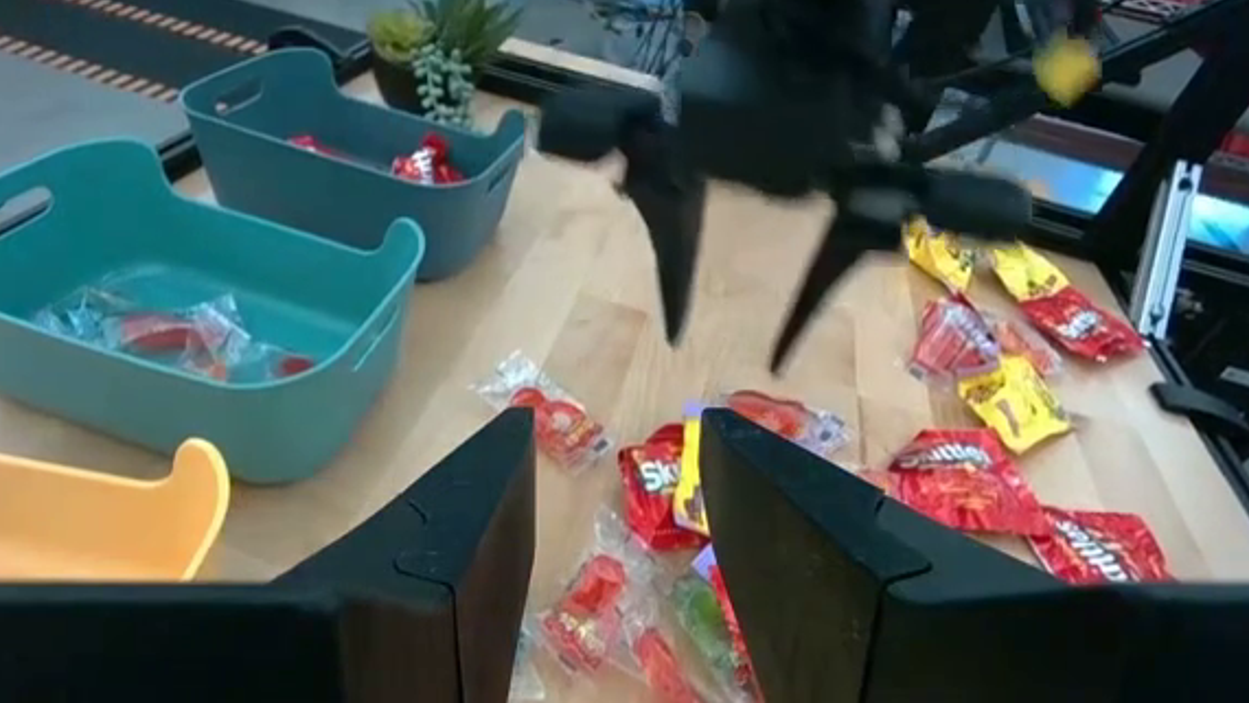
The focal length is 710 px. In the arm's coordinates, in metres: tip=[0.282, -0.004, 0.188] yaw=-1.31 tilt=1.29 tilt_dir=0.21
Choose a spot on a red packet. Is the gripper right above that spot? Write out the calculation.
Red packet: at (1101, 550)
Where the gripper would land: below the picture
Offset right in the picture ≈ 0.296 m
Offset up in the picture ≈ 0.142 m
Picture right, in the arm's axes = (cos(yaw), sin(yaw)) = (cos(-1.31), sin(-1.31)) = (0.258, -0.966)
Picture up, in the arm's axes = (-sin(yaw), cos(yaw)) = (0.966, 0.258)
Move = offset right × picture right + offset up × picture up = 0.296 × (0.258, -0.966) + 0.142 × (0.966, 0.258) = (0.214, -0.249) m
Goal = tip + move = (0.282, -0.004) + (0.214, -0.249) = (0.496, -0.253) m
Length of the move = √(0.214² + (-0.249)²) = 0.328 m
Lined up (within 0.02 m)? 0.328 ≥ 0.02, so no
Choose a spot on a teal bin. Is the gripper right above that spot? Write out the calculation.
Teal bin: at (323, 292)
Where the gripper would land: below the picture
Offset right in the picture ≈ -0.120 m
Offset up in the picture ≈ 0.252 m
Picture right, in the arm's axes = (cos(yaw), sin(yaw)) = (cos(-1.31), sin(-1.31)) = (0.258, -0.966)
Picture up, in the arm's axes = (-sin(yaw), cos(yaw)) = (0.966, 0.258)
Move = offset right × picture right + offset up × picture up = -0.120 × (0.258, -0.966) + 0.252 × (0.966, 0.258) = (0.212, 0.181) m
Goal = tip + move = (0.282, -0.004) + (0.212, 0.181) = (0.494, 0.177) m
Length of the move = √(0.212² + 0.181²) = 0.279 m
Lined up (within 0.02 m)? 0.279 ≥ 0.02, so no
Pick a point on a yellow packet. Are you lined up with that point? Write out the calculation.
Yellow packet: at (1009, 397)
Where the gripper would land: below the picture
Offset right in the picture ≈ 0.301 m
Offset up in the picture ≈ 0.250 m
Picture right, in the arm's axes = (cos(yaw), sin(yaw)) = (cos(-1.31), sin(-1.31)) = (0.258, -0.966)
Picture up, in the arm's axes = (-sin(yaw), cos(yaw)) = (0.966, 0.258)
Move = offset right × picture right + offset up × picture up = 0.301 × (0.258, -0.966) + 0.250 × (0.966, 0.258) = (0.319, -0.226) m
Goal = tip + move = (0.282, -0.004) + (0.319, -0.226) = (0.601, -0.230) m
Length of the move = √(0.319² + (-0.226)²) = 0.391 m
Lined up (within 0.02 m)? 0.391 ≥ 0.02, so no
